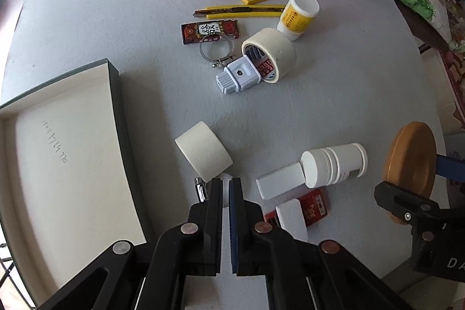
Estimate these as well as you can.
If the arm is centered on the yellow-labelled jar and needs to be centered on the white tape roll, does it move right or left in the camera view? Left.
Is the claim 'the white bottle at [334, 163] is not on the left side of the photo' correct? Yes.
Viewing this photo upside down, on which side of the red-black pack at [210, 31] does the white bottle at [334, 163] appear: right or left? Left.
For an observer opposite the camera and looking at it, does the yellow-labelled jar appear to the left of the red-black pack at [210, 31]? Yes.
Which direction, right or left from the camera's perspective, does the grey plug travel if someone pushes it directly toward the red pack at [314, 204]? Right.
